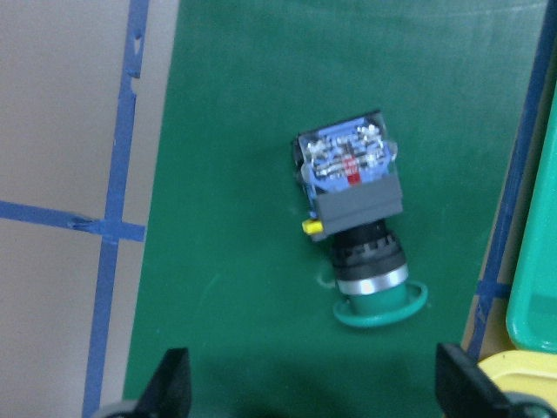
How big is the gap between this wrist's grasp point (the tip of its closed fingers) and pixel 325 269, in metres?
0.037

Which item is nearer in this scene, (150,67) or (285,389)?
(285,389)

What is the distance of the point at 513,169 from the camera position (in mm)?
245

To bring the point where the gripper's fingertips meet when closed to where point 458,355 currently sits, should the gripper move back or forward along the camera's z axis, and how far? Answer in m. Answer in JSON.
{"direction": "back", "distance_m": 0.028}

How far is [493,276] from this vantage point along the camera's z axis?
0.257m

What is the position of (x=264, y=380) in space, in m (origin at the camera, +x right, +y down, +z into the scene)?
(-0.007, 0.078, 0.185)

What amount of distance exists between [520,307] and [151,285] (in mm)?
205

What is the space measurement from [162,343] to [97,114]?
0.435ft

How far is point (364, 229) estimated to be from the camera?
159 mm

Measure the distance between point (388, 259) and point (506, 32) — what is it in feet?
0.356

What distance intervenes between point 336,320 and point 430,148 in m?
0.086

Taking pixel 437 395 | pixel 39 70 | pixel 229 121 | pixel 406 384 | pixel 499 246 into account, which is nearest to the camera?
pixel 437 395

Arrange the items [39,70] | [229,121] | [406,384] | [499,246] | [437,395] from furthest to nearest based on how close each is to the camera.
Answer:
[499,246]
[39,70]
[406,384]
[229,121]
[437,395]

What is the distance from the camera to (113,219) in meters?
0.236

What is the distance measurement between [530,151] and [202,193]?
0.200 metres

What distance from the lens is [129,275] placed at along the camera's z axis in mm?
242

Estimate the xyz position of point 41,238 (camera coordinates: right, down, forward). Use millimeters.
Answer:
(-139, 17, 235)

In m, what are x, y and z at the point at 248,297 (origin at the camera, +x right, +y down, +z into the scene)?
(-0.014, 0.039, 0.179)

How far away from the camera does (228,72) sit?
16.4 cm

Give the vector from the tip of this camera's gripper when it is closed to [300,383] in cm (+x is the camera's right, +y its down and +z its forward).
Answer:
(-0.2, 2.3, 2.6)

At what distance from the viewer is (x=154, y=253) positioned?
172 mm

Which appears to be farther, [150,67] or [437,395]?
[150,67]

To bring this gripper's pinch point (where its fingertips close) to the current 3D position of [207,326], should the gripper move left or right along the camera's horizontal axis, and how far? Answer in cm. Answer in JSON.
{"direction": "left", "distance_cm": 4.4}

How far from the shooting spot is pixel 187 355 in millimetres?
143

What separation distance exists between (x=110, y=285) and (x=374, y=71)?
0.620 feet

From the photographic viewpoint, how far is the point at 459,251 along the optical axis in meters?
0.180

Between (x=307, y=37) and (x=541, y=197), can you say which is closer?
(x=307, y=37)
